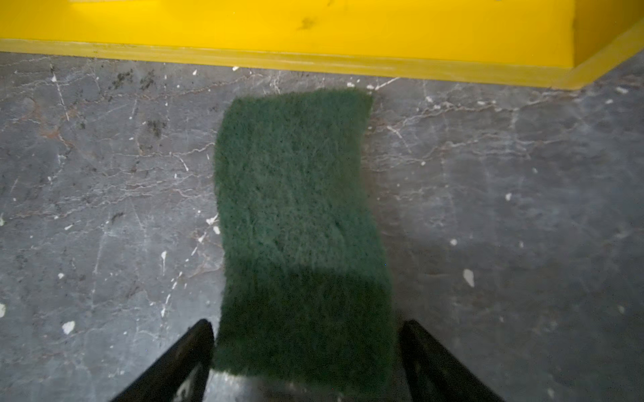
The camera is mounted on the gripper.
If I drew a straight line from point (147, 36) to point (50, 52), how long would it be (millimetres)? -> 88 millimetres
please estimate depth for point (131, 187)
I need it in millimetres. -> 132 millimetres
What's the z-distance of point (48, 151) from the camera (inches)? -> 5.8 inches
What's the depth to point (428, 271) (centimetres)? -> 10.1 centimetres
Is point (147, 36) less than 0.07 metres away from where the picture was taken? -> no
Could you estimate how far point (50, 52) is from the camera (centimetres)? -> 15.7 centimetres
